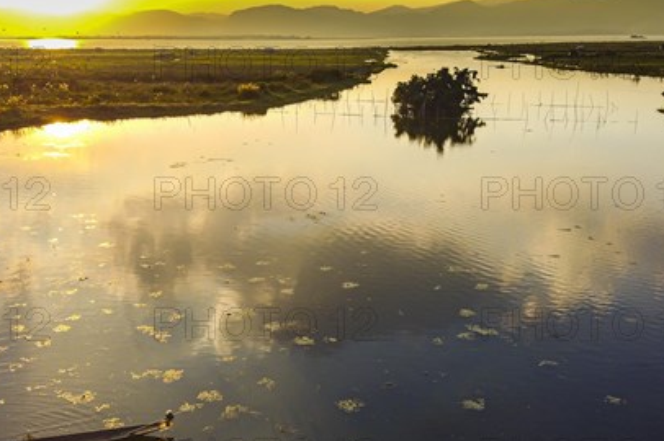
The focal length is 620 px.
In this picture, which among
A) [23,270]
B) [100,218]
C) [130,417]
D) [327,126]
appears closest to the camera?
[130,417]

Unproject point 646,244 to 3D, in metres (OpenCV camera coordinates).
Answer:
(13.37, 1.02, 26.81)

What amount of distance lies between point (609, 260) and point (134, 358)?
18.3m

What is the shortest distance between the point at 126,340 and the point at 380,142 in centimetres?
3619

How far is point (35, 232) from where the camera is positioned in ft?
89.1

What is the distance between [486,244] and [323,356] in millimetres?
11627

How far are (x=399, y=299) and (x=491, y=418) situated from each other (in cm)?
680

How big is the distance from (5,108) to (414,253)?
48712 millimetres

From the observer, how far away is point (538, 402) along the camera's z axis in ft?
50.7

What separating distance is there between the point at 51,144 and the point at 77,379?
123 feet

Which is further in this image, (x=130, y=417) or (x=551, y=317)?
(x=551, y=317)

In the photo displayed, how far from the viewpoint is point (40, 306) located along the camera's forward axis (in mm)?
19908

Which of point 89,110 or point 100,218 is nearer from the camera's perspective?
point 100,218

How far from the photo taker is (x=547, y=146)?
50558 millimetres

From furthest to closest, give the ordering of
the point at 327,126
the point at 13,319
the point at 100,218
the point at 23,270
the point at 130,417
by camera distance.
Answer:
the point at 327,126
the point at 100,218
the point at 23,270
the point at 13,319
the point at 130,417

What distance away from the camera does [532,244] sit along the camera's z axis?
2659 centimetres

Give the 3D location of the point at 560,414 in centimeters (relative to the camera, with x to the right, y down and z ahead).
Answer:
(547, 466, 1495)

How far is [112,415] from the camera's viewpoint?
47.4 ft

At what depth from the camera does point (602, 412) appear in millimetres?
15051

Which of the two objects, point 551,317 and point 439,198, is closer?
point 551,317

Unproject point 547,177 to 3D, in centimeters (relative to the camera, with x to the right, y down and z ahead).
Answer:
(1348, -270, 3950)

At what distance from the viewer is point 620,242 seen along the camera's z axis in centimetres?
2692

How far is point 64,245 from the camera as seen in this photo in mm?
25523
